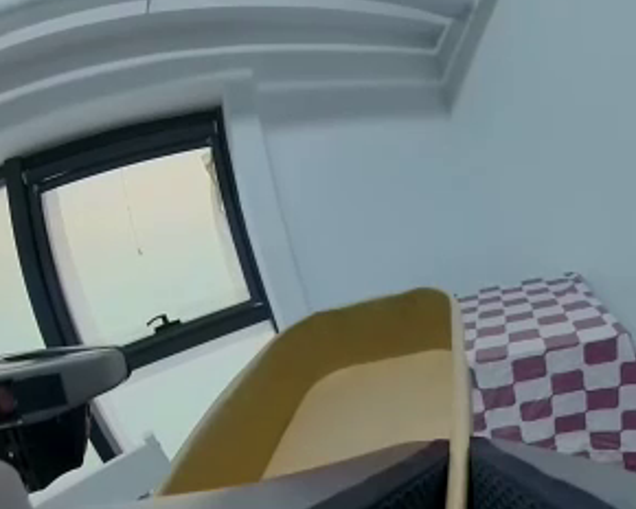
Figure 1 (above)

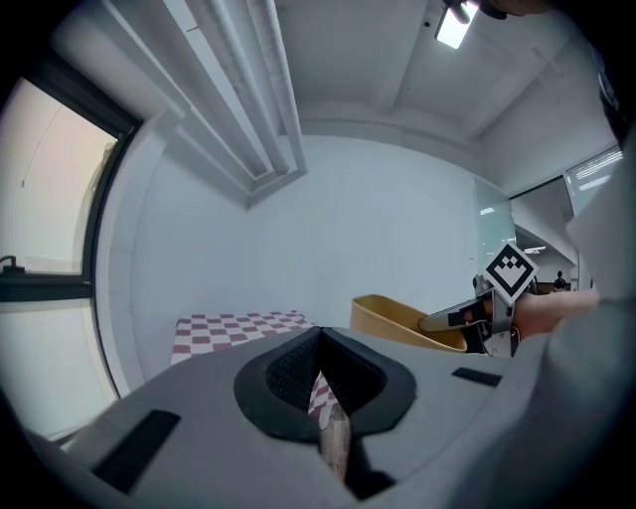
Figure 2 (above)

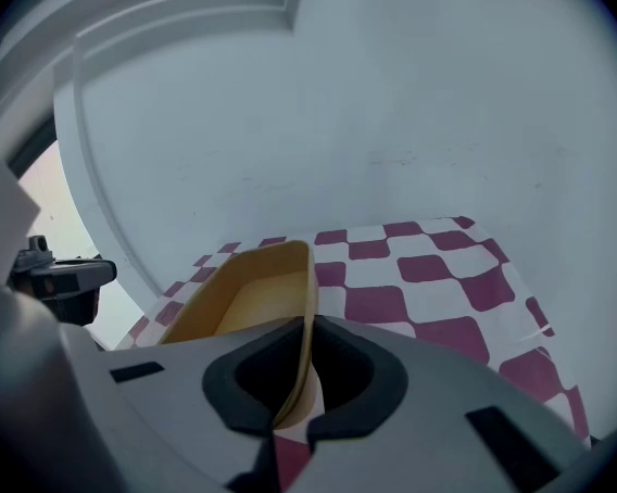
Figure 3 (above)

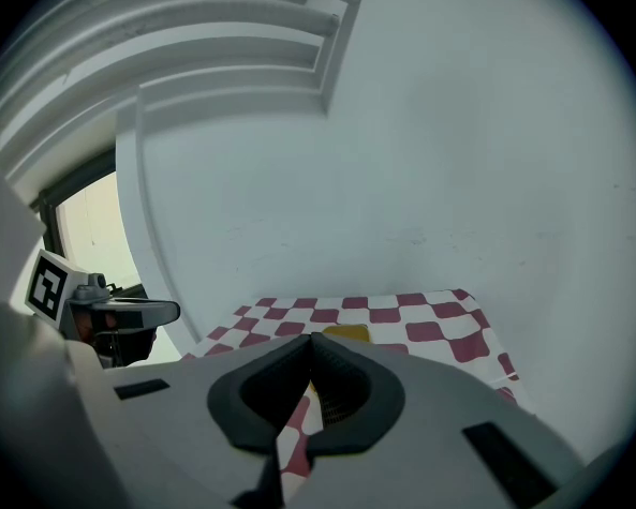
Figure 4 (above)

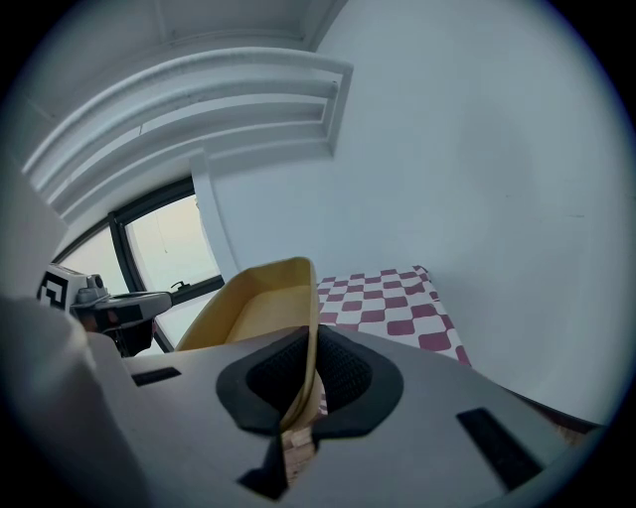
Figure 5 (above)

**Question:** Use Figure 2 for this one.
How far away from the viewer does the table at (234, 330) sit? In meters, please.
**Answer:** 0.7

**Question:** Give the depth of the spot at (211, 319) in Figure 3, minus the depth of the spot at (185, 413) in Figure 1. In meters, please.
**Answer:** -1.3

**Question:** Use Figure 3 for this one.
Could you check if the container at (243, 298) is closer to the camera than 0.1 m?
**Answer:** no

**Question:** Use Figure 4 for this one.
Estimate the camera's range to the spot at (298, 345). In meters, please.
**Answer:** 0.1

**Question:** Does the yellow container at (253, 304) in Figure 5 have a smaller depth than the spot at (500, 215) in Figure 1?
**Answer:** yes

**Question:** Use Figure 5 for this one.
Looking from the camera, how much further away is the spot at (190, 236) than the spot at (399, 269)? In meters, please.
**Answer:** 0.3

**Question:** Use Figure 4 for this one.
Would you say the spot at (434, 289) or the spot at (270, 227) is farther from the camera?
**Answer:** spot at (270, 227)

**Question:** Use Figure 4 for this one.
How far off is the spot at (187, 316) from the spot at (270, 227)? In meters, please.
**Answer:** 0.5

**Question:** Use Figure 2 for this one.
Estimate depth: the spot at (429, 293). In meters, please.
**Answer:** 1.1

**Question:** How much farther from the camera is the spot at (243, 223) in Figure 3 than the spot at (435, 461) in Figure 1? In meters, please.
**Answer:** 0.6

